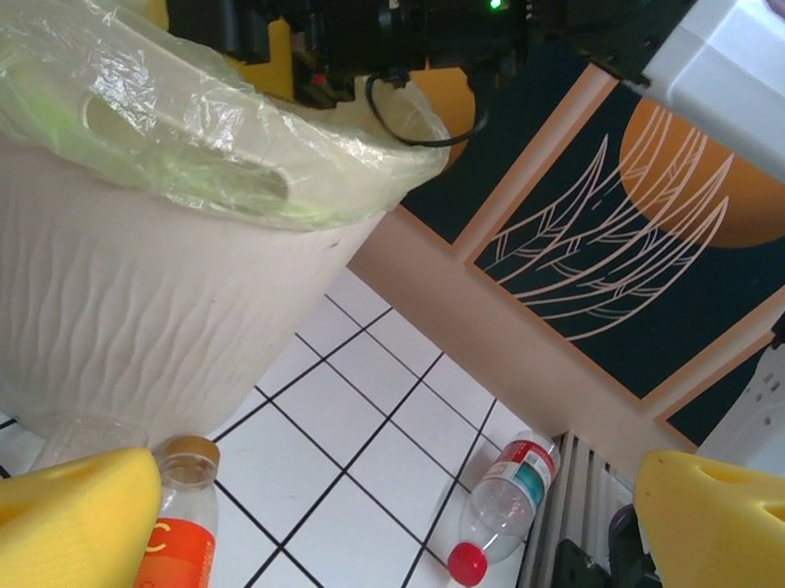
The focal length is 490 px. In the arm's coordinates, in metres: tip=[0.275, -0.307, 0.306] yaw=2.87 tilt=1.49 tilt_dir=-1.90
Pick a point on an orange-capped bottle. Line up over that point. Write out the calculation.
Orange-capped bottle: pixel (180, 545)
Spot straight below the gripper: below the picture
Offset right in the picture ≈ -0.008 m
Offset up in the picture ≈ 0.102 m
Picture right, in the arm's axes = (cos(yaw), sin(yaw)) = (cos(2.87), sin(2.87)) = (-0.963, 0.268)
Picture up, in the arm's axes = (-sin(yaw), cos(yaw)) = (-0.268, -0.963)
Move = offset right × picture right + offset up × picture up = -0.008 × (-0.963, 0.268) + 0.102 × (-0.268, -0.963) = (-0.020, -0.100) m
New position = tip + move = (0.275, -0.307) + (-0.020, -0.100) = (0.255, -0.407) m
Distance to move = √((-0.020)² + (-0.100)²) = 0.102 m
Lined up to begin with (within 0.02 m)? 0.102 ≥ 0.02, so no
